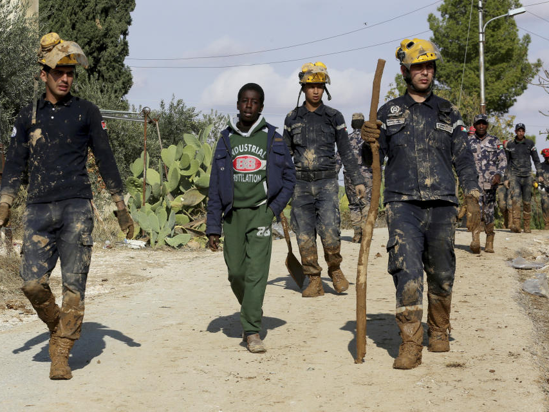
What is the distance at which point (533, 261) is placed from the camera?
11916 millimetres

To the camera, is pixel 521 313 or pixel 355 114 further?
pixel 355 114

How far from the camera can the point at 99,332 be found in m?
6.79

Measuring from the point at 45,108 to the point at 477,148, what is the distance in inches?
368

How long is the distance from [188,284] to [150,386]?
15.5 ft

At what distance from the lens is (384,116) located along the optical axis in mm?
5764

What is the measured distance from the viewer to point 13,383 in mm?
5175

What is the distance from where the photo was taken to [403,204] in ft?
18.4

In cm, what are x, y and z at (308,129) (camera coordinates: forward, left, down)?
(837, -40, -91)

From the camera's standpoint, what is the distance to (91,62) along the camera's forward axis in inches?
1132

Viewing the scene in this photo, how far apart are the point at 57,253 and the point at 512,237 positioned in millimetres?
12794

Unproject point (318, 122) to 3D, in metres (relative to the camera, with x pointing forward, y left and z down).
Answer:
(8.37, -0.53, -0.99)

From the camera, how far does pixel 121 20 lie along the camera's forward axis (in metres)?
29.7

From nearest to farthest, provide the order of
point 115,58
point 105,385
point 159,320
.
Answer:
point 105,385
point 159,320
point 115,58

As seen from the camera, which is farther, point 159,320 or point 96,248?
point 96,248

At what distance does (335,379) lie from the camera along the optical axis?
523 cm

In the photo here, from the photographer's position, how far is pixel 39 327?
23.4 feet

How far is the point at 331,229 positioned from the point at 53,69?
13.3 feet

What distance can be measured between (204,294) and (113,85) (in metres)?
21.3

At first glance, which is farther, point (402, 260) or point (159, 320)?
point (159, 320)

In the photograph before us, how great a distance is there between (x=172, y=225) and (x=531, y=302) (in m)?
7.60

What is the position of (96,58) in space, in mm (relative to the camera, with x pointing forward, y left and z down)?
(29042, 7284, -6010)

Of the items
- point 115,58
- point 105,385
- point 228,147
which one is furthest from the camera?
point 115,58
